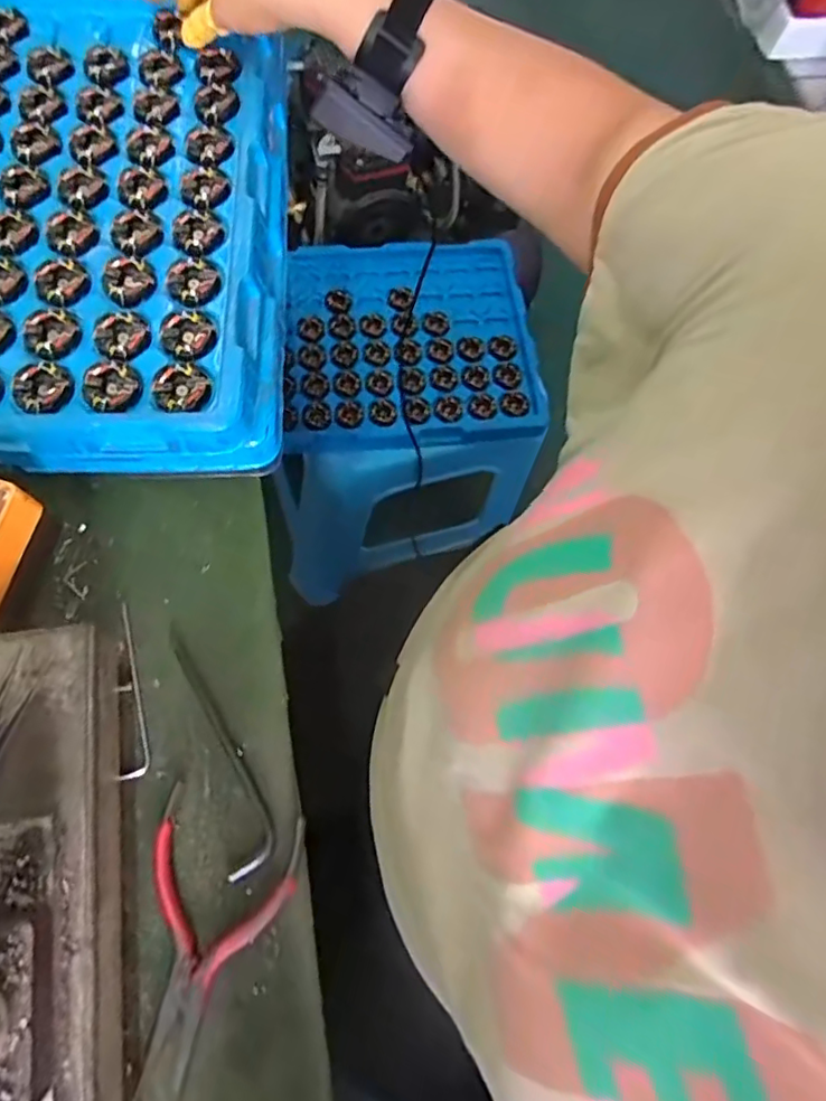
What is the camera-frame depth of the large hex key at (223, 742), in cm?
33.5
